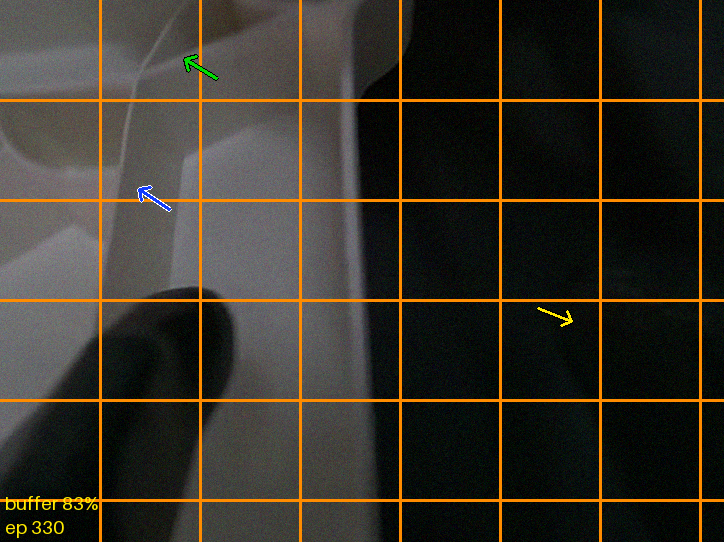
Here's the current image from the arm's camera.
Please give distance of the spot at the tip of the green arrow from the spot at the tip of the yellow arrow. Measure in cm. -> ~11.7 cm
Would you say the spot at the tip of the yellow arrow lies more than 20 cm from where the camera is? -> nope
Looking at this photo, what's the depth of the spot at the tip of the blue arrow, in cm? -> ~14.6 cm
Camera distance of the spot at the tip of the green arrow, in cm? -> ~15.9 cm
